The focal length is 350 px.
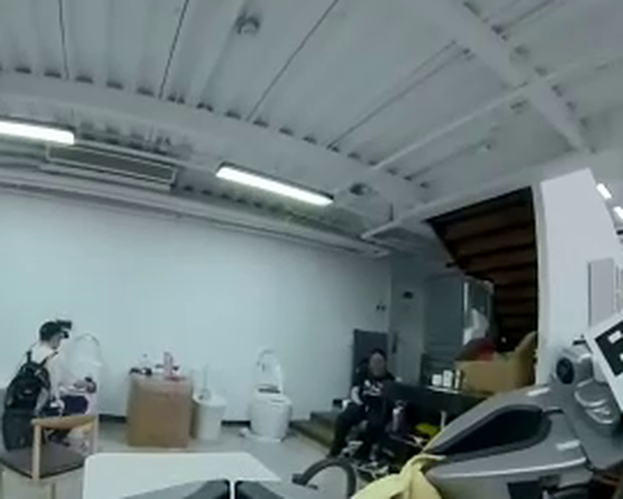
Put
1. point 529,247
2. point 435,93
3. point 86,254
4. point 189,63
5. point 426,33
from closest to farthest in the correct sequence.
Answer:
point 426,33, point 189,63, point 435,93, point 86,254, point 529,247

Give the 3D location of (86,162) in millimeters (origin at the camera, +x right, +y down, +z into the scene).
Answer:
(-2212, -963, 3037)

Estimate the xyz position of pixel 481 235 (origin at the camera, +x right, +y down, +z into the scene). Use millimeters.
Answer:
(2191, -216, 4438)

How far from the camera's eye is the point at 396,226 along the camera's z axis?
15.081 ft

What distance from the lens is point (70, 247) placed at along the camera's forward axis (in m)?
3.450

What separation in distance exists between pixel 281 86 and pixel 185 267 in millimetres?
2524

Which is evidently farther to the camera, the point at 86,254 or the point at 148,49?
the point at 86,254

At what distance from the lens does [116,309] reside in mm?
3598

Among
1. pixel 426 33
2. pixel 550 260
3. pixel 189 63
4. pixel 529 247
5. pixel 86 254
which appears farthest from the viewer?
pixel 529 247

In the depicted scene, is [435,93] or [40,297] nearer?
[435,93]

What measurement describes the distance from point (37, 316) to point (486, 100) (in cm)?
482.5

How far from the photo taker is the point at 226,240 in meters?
4.523

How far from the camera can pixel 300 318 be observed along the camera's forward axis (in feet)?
16.078

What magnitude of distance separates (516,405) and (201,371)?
14.012 ft

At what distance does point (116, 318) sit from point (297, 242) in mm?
2734

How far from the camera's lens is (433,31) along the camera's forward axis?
204.1cm

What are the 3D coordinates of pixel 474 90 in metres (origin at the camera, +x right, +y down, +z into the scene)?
(1.239, -1.200, 2.528)

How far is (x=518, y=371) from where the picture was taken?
2752mm

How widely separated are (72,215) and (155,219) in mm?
1021

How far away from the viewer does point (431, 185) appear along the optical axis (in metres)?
4.084

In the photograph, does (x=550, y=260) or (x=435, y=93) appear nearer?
(x=435, y=93)

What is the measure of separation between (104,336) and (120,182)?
181.2cm

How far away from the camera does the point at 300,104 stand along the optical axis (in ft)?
9.366
